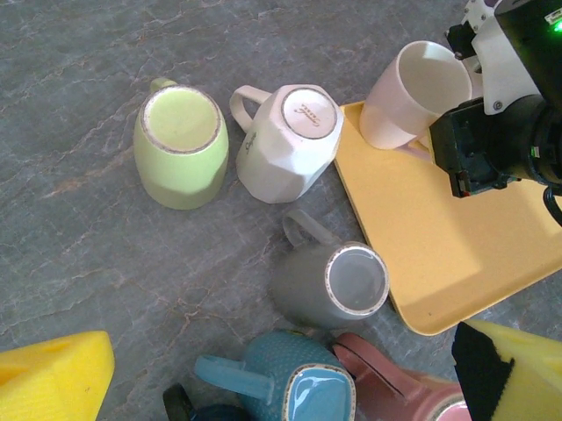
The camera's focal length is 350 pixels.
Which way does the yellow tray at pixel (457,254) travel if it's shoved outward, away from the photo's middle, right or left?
Right
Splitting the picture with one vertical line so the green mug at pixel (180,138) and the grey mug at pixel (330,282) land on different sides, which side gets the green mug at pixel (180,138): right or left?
Left
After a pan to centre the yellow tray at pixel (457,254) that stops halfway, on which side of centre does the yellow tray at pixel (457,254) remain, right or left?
Right
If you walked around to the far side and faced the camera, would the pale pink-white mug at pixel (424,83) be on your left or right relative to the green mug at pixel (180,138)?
Left
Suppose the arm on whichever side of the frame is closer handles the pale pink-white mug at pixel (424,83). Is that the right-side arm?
Yes
